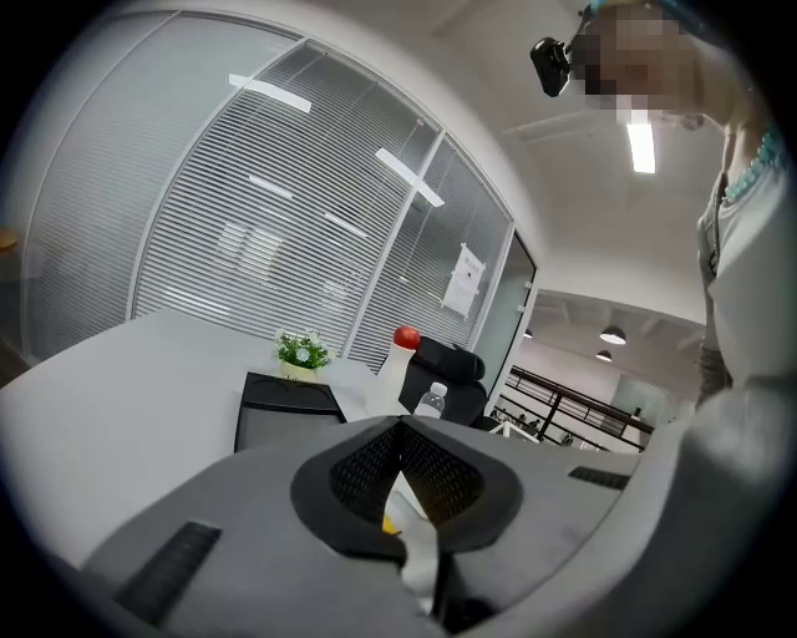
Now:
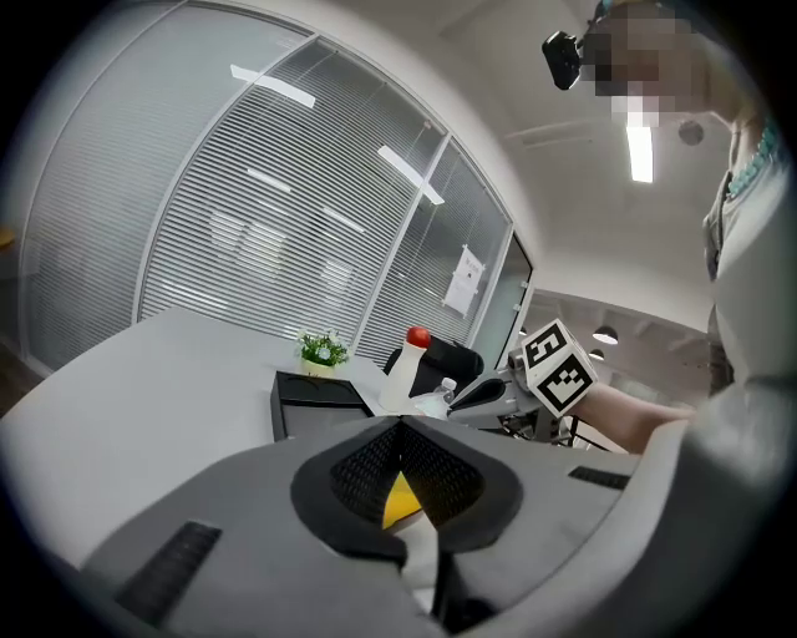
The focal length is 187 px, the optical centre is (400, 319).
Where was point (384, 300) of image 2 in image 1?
[378, 302]
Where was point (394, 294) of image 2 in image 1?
[389, 296]
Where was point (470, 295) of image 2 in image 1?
[470, 296]
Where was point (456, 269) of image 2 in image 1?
[454, 269]
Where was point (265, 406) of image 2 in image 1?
[236, 408]
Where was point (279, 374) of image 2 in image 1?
[250, 375]
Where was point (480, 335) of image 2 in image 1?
[482, 338]
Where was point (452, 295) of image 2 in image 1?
[451, 296]
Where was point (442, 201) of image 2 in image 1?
[440, 200]
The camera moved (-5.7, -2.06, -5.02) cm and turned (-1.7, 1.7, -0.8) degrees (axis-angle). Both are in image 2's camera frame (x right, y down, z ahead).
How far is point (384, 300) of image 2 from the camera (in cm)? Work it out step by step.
In image 1: (378, 302)
Lens distortion: small
Without the rotation = (378, 302) rotated by (1.7, -1.7, 0.8) degrees = (373, 296)
Shift in x = 373 − 384 = -11 px
Pixels from centre = 373 − 400 = -27 px
Depth = (focal length × move right − pixels from centre × move ahead) ÷ shift = (187 × (-5.7) − (-27) × (-5.02)) ÷ (-11) = (-1065.9 − 135.54) ÷ (-11) = -1201.44 ÷ (-11) = 109.2 cm
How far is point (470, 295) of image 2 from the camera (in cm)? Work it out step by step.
In image 1: (470, 296)
Lens distortion: small
Without the rotation = (470, 296) rotated by (1.7, -1.7, 0.8) degrees = (464, 292)
Shift in x = 464 − 470 = -6 px, too small to triangulate
Depth by eye ≈ 150.8 cm
